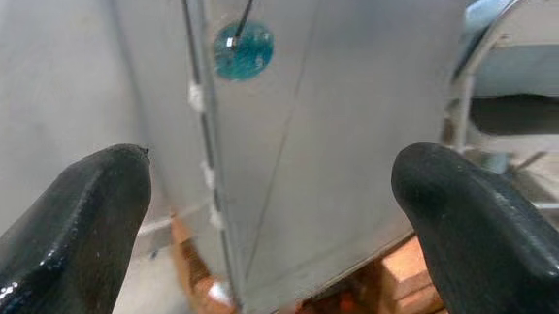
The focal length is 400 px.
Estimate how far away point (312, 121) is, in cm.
53.0
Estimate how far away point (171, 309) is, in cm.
96.4
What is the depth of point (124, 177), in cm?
8.3
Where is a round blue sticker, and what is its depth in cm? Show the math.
Position in the image: (244, 50)
Edge pixels: (244, 27), (244, 79)
Size in the image = 79 − 27 = 52 px
True size ≈ 5.8 cm
Depth = focal length × true size / size in the image = 400 × 5.8 / 52 = 44.6 cm
